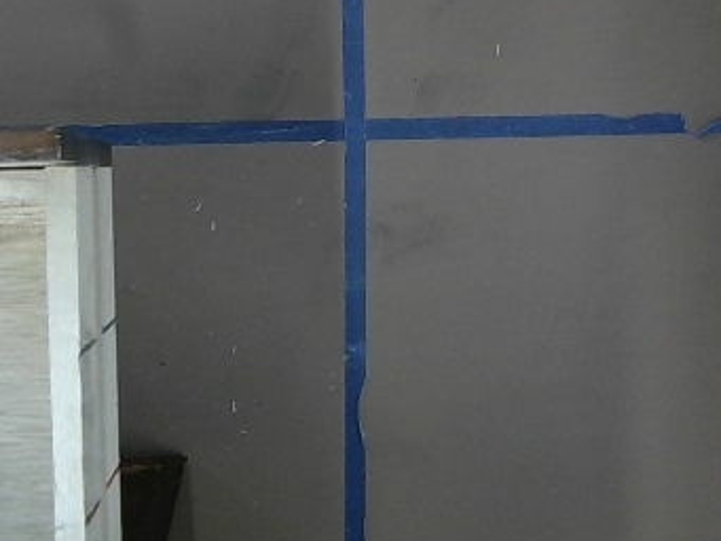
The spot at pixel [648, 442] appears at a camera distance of 48.9 cm.
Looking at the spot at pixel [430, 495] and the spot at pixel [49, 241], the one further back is the spot at pixel [430, 495].
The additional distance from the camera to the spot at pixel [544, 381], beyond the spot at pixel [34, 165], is 20.2 cm.
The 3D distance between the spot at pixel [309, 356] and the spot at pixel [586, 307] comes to 13.3 cm.
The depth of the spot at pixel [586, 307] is 47.4 cm.
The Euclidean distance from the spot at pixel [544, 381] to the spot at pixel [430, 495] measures 7.8 cm.
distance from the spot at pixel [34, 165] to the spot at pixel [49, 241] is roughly 2.3 cm
